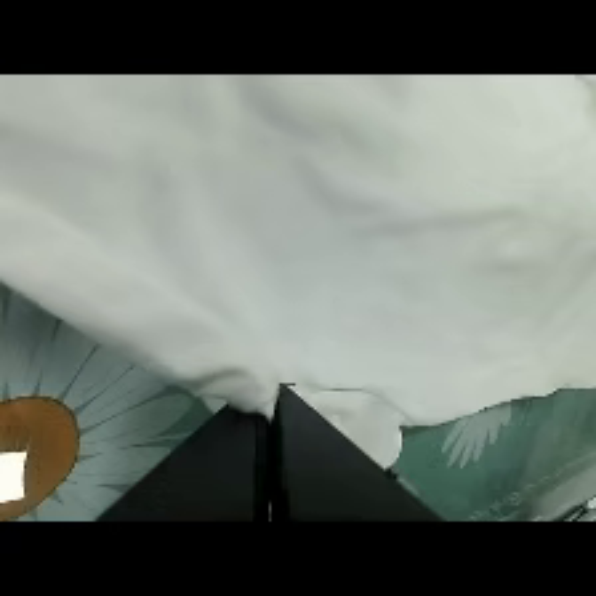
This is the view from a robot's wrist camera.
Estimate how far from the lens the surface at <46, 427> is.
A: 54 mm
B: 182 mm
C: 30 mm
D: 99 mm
B: 182 mm

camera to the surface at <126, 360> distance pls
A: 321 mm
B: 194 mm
B: 194 mm

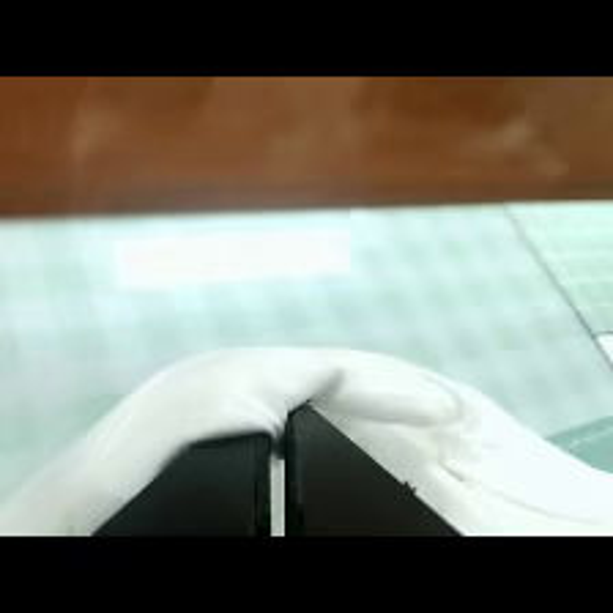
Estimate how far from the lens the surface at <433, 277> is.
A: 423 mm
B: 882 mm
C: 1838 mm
B: 882 mm

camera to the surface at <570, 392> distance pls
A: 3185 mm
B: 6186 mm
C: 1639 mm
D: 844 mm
D: 844 mm

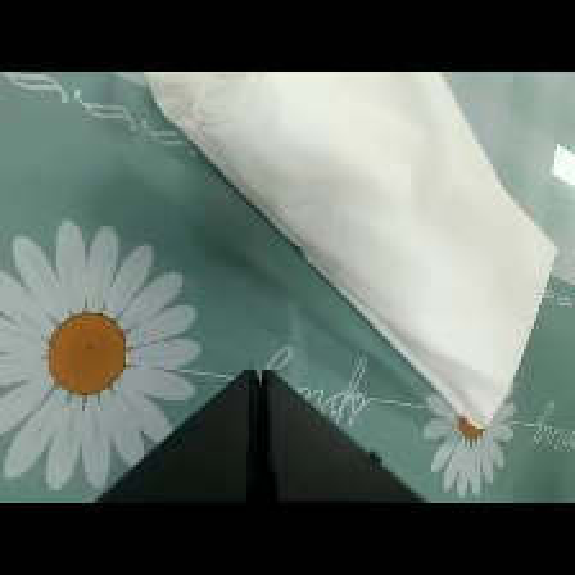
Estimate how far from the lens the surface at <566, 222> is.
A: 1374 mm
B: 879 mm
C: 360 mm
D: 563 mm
D: 563 mm

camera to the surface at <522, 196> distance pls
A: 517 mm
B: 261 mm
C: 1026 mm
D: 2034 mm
A: 517 mm

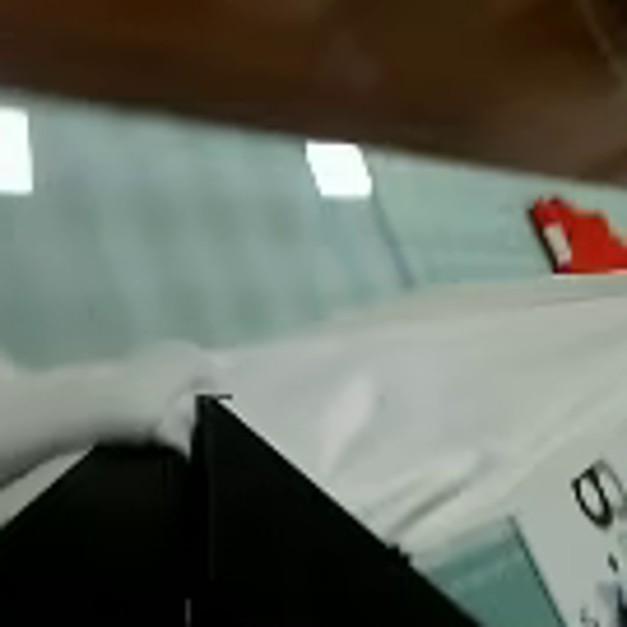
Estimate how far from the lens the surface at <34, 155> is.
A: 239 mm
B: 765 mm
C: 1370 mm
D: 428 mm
B: 765 mm

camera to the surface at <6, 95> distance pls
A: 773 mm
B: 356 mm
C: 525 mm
A: 773 mm

